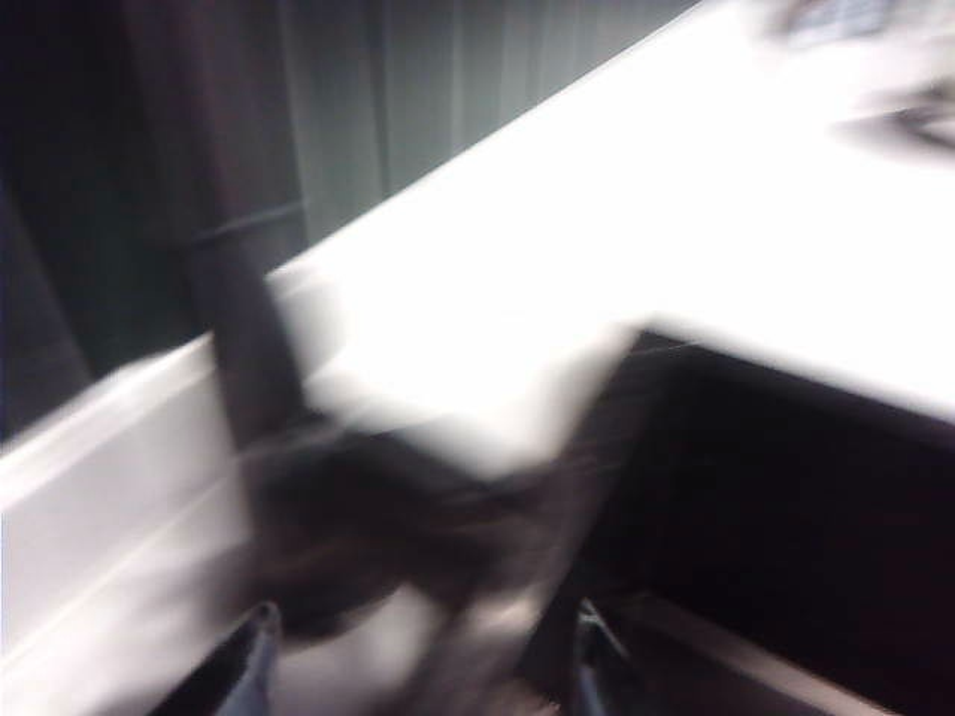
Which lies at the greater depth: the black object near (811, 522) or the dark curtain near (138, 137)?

The black object.

